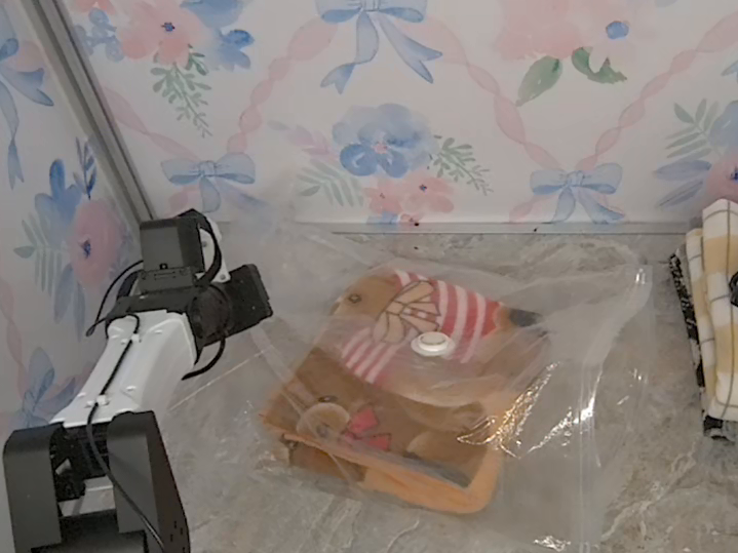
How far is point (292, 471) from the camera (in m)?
0.94
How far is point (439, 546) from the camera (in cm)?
90.7
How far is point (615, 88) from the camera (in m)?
1.08
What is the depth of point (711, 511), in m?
0.94
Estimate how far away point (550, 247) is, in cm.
121.8
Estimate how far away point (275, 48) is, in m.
1.03
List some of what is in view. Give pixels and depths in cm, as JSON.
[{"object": "clear plastic vacuum bag", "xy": [481, 385], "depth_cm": 84.9}, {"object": "white round bag valve", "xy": [423, 344], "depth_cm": 92.5}]
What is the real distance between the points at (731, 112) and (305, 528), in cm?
81.9
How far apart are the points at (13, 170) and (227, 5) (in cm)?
33.1
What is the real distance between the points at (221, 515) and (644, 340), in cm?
61.7
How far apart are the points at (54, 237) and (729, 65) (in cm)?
93.6
